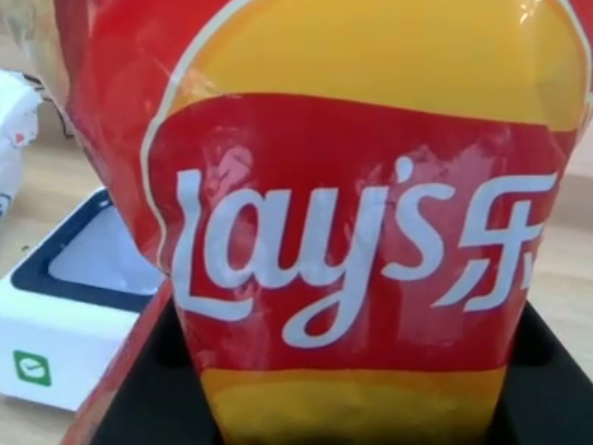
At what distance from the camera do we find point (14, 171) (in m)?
0.38

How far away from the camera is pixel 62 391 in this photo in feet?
0.73

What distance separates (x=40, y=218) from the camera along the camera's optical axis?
409 millimetres

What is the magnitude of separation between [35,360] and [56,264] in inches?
1.75

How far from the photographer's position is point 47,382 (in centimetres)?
22.2

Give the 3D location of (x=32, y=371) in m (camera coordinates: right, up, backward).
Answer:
(-0.119, -0.068, -0.222)

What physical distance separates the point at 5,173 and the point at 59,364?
206 millimetres

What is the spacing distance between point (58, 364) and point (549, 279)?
329 millimetres

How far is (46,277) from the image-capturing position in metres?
0.22

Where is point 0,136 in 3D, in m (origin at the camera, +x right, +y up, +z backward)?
(-0.202, 0.058, -0.342)

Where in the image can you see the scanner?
[68, 321]

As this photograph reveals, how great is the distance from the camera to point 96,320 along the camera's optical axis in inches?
8.21

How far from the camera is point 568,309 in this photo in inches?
13.16

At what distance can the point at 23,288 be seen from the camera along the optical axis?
8.57 inches

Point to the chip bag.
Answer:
(363,191)
